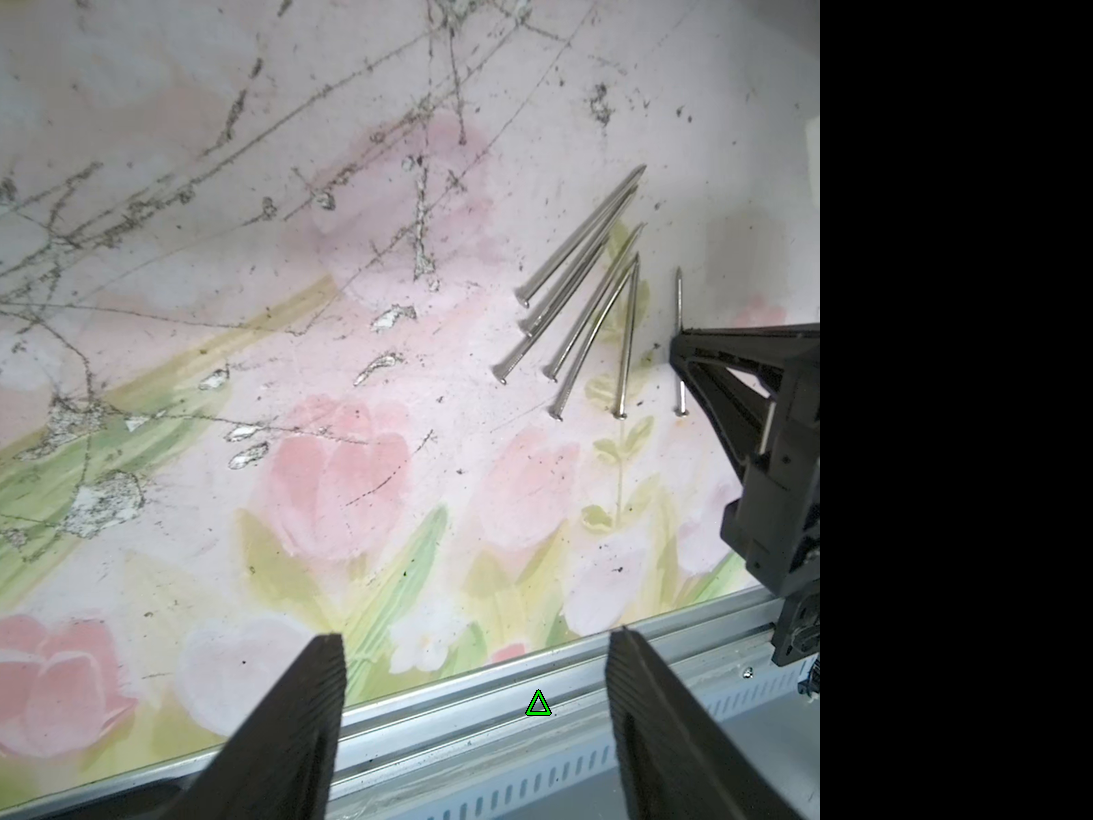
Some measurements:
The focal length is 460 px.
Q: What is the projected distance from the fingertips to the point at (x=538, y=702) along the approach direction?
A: 0.117 m.
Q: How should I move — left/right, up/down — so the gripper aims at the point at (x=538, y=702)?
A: Right: 0.040 m and down: 0.204 m.
